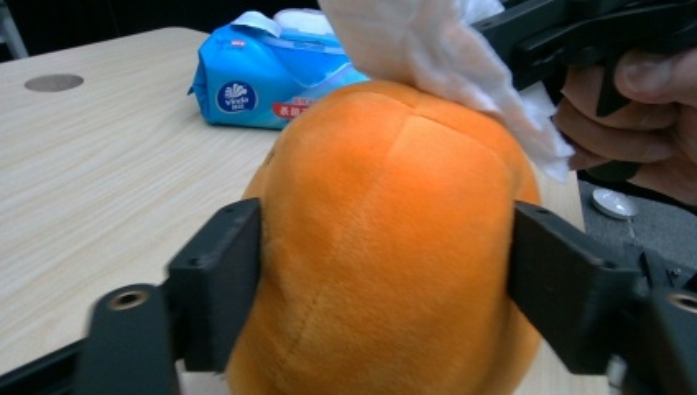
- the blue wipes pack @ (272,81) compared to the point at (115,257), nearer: The point at (115,257).
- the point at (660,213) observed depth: 1.450 meters.
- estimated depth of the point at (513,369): 0.094 meters.
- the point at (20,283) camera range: 0.185 meters.
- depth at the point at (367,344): 0.074 meters.
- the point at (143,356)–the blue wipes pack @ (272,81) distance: 0.288 meters.
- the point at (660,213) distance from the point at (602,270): 1.855 meters.
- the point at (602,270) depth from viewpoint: 0.064 meters.
